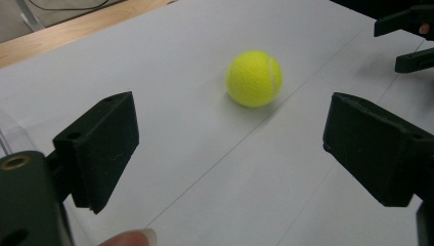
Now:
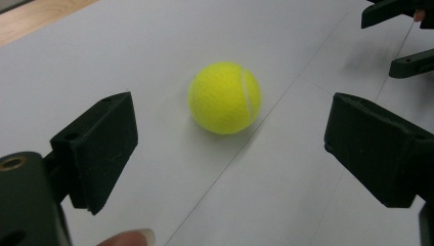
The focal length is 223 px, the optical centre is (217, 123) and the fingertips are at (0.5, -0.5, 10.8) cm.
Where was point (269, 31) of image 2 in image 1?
[293, 38]
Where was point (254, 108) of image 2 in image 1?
[277, 84]
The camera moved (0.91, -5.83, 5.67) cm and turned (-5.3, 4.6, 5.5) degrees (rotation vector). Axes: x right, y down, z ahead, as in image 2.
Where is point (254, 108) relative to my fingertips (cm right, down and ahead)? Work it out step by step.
Same point in image 1: (277, 84)
Lens distortion: small
Without the rotation = (277, 84) rotated by (5.3, -4.6, -5.5) degrees = (254, 58)
Shift in y = 58 - 108 = -50 px
Pixels from centre = 58 - 123 = -65 px
Depth = (focal length × move down - pixels from centre × move ahead) / shift = (223 × (-5.83) - (-65) × 5.67) / (-50) = (-1300.09 - (-368.55)) / (-50) = -931.54 / (-50) = 18.6 cm
Right of the camera = (x - centre x) × depth / focal length = (254 - 217) × 18.6 / 223 = 3.1 cm
Down from the camera = (y - centre y) × depth / focal length = (108 - 123) × 18.6 / 223 = -1.3 cm
Offset = (right, down, depth) - fingertips = (3.1, -1.3, 18.6) - (0.5, -0.5, 10.8) = (2.6, -0.8, 7.8) cm
Would the fingertips close on that exact spot? no
